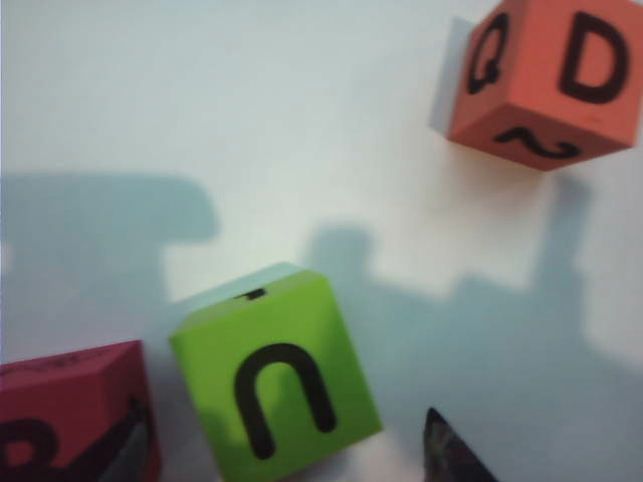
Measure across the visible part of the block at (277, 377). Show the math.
True size ≈ 4.9 cm
Endpoints: (196, 409), (353, 348)
Apparent size = √((353 - 196)² + (409 - 348)²) = 168 px
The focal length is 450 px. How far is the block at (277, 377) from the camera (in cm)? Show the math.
Distance = focal length · true size / apparent size = 450 · 4.9 / 168 = 13.1 cm
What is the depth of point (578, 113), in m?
0.16
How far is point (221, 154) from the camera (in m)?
0.18
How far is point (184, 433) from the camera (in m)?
0.18
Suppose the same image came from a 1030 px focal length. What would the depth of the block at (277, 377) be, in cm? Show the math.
Distance = focal length · true size / apparent size = 1030 · 4.9 / 168 = 30.0 cm
